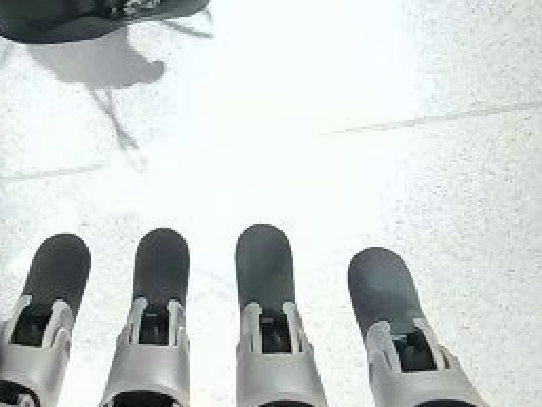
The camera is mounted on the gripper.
[request] I'm wondering how far the point at (26, 11) is from the point at (228, 243). (Unit: meters) Answer in JSON.
[reply] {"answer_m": 0.248}
[request] Tell me the distance between the point at (233, 136) and the point at (125, 201). (Unit: meters) Answer in JSON.
[reply] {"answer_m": 0.106}
[request] Estimate the distance between the camera and the point at (233, 136). (Unit: meters) Answer in JSON.
[reply] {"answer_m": 0.529}
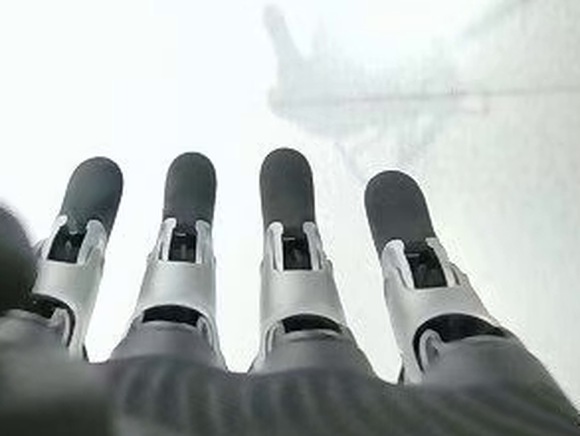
[request] I'm wondering how far the point at (553, 34) is from the point at (99, 98). (Unit: meters) Answer in JSON.
[reply] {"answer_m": 0.421}
[request] Tell me the distance between the point at (523, 226) and the point at (262, 129). (Unit: meters) Answer in JSON.
[reply] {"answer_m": 0.267}
[request] Estimate the distance between the camera and the point at (487, 211). (Unit: meters) Answer in JSON.
[reply] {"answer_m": 0.614}
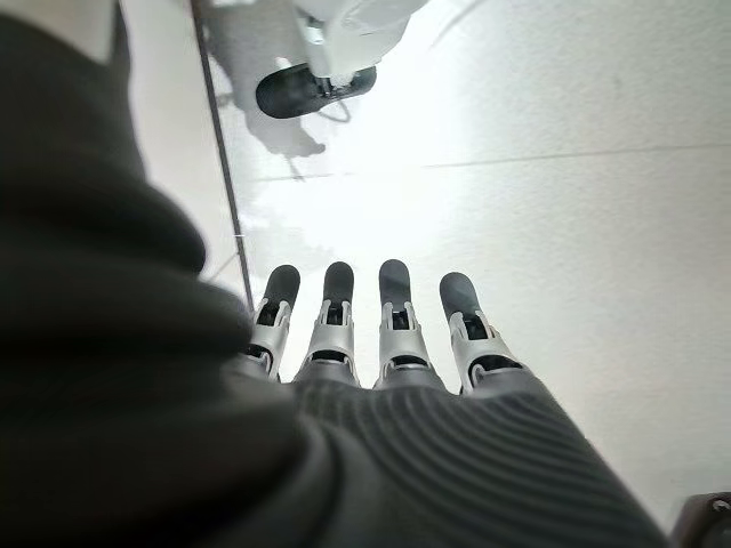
[request] I'm wondering how far the point at (640, 63) is from the point at (343, 164). (Unit: meters) Answer in JSON.
[reply] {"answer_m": 0.457}
[request] Tell me the distance between the point at (607, 451) and the point at (496, 67). (Unit: meters) Answer in JSON.
[reply] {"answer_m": 0.815}
[request] Estimate the distance between the camera and the point at (640, 63). (Unit: meters) Answer in JSON.
[reply] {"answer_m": 0.486}
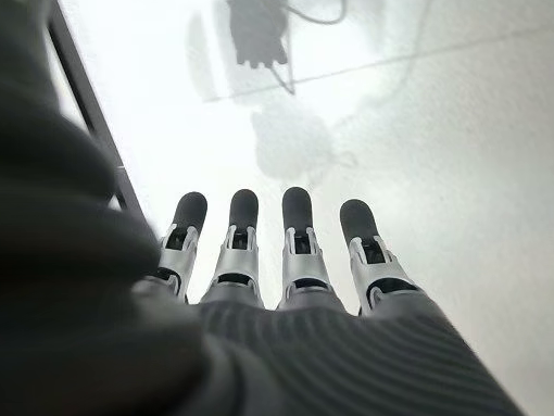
[request] I'm wondering how far the point at (255, 87) is from the point at (410, 74). (Unit: meters) Answer in JSON.
[reply] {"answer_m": 0.247}
[request] Tell me the distance between the point at (376, 24) and the point at (301, 181). (Unit: meters) Answer in JSON.
[reply] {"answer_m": 0.278}
[request] Estimate the distance between the camera and the point at (490, 7). (Unit: meters) Answer in JSON.
[reply] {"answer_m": 0.489}
